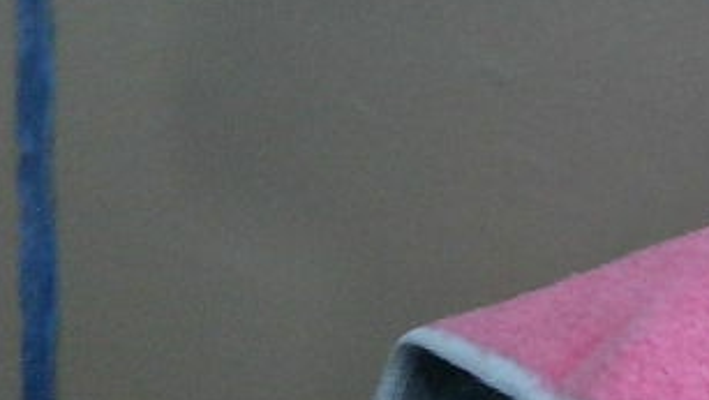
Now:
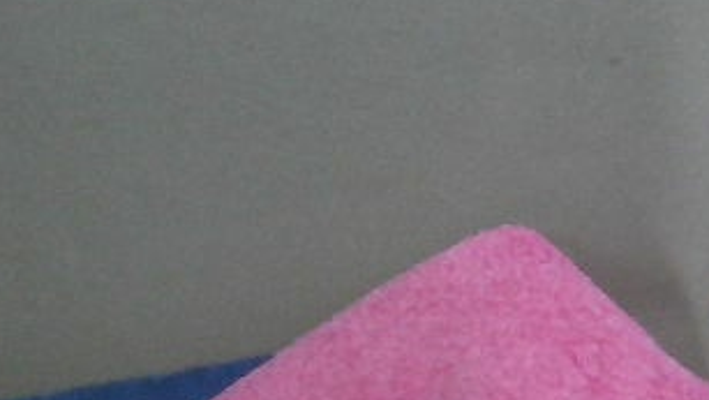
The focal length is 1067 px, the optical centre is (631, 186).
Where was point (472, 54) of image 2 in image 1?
out of view
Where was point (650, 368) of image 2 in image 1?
moved
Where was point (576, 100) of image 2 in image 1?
out of view
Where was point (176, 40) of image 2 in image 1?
out of view
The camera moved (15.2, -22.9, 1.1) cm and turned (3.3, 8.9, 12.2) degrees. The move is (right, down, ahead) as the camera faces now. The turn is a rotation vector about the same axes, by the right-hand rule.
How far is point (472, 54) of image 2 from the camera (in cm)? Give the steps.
In image 1: out of view, so can't triangulate
Depth by eye ≈ 21.7 cm
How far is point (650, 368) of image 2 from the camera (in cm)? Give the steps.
In image 1: it moved, so can't triangulate
Depth by eye ≈ 17.3 cm
